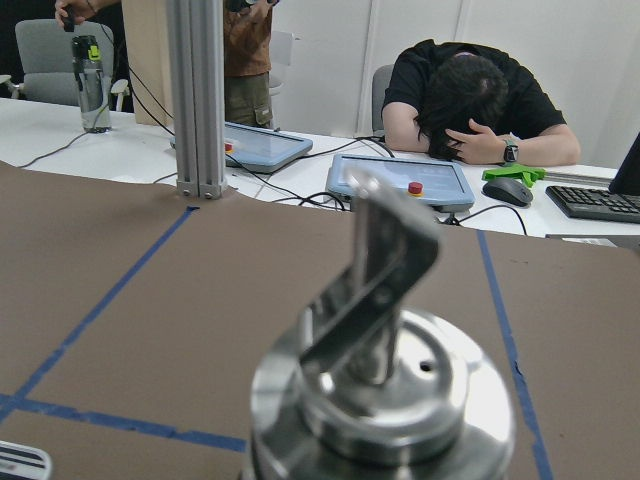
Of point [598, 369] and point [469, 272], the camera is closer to point [598, 369].
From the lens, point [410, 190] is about 91.1 centimetres away.
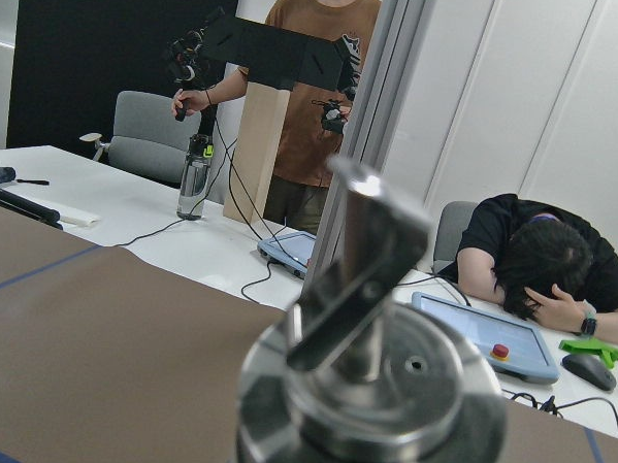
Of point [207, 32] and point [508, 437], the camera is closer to point [508, 437].
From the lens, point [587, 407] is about 88.9 centimetres away.
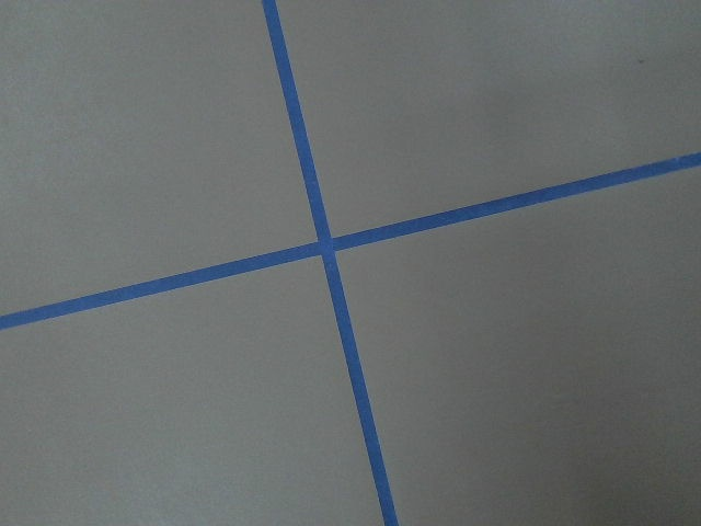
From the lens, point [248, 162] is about 38.2 centimetres away.
